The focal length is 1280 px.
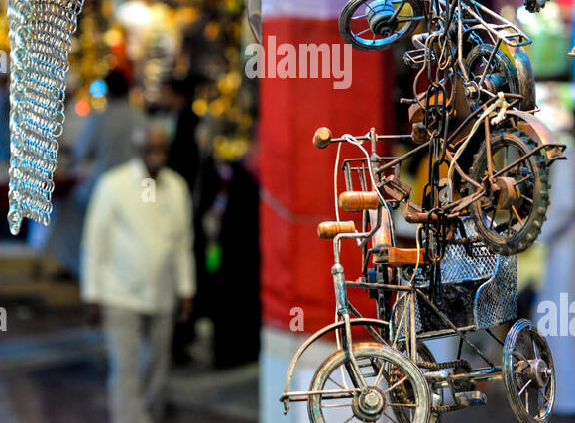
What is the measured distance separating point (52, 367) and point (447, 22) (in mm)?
7120

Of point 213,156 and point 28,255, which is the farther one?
point 28,255

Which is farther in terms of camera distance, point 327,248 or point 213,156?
point 213,156

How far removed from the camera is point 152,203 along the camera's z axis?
650 centimetres

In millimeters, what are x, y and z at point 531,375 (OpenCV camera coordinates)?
(344, 231, 1823)

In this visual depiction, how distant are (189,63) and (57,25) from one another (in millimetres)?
9916

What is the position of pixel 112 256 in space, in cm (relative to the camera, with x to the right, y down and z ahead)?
(-89, 22, 654)

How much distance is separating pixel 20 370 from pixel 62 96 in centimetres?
656

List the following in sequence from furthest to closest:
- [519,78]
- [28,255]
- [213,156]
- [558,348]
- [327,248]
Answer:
1. [28,255]
2. [213,156]
3. [558,348]
4. [327,248]
5. [519,78]

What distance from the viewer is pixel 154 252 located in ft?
21.3

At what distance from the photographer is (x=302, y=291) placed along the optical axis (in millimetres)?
4466

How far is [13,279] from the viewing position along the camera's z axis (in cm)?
1106

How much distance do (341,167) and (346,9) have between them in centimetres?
23

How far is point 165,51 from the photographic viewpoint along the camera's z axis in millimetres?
13217

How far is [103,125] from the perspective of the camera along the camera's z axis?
9.41 m

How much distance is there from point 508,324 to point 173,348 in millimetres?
6999

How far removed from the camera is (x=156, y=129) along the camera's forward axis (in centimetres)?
656

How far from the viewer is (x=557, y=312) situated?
7496 mm

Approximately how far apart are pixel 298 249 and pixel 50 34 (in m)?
2.44

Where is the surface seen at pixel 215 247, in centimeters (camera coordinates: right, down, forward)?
(-54, 27, 966)

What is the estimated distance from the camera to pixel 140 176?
21.4ft

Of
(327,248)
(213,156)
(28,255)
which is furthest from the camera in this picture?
(28,255)

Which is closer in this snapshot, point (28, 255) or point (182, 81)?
point (182, 81)
